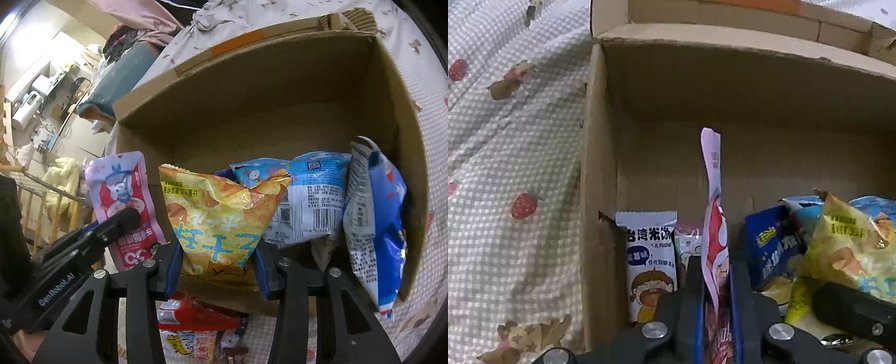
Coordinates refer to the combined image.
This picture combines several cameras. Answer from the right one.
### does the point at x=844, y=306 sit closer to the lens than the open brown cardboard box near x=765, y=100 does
Yes

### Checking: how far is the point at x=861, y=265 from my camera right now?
Approximately 12.3 cm.

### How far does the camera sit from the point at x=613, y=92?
About 19.2 cm.

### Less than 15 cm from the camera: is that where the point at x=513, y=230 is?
No

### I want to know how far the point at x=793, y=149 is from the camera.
Roughly 25.0 cm from the viewpoint.

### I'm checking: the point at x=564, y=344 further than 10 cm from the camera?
Yes

